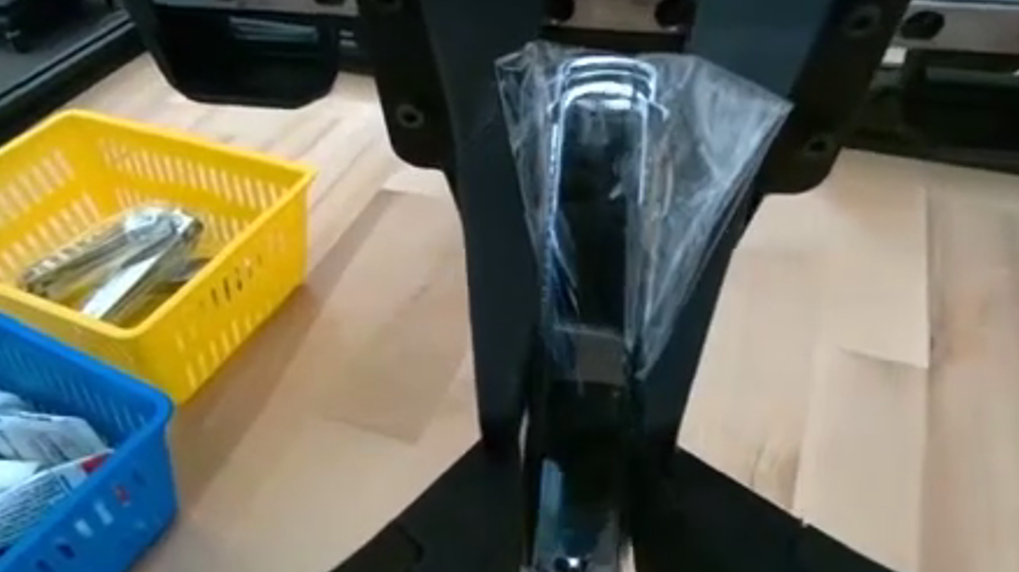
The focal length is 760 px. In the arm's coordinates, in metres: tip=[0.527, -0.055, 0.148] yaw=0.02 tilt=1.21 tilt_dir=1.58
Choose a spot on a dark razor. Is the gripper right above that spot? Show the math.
Dark razor: at (578, 263)
Where the gripper would land: (578, 470)
Offset right in the image ≈ -0.002 m
Offset up in the image ≈ 0.003 m
Image right, in the arm's axes = (cos(yaw), sin(yaw)) = (cos(0.02), sin(0.02)) = (1.000, 0.020)
Image up, in the arm's axes = (-sin(yaw), cos(yaw)) = (-0.020, 1.000)
Move = offset right × image right + offset up × image up = -0.002 × (1.000, 0.020) + 0.003 × (-0.020, 1.000) = (-0.002, 0.003) m
New position = tip + move = (0.527, -0.055) + (-0.002, 0.003) = (0.525, -0.052) m
Length of the move = √((-0.002)² + 0.003²) = 0.004 m
Lined up (within 0.02 m)? 0.004 < 0.02, so yes
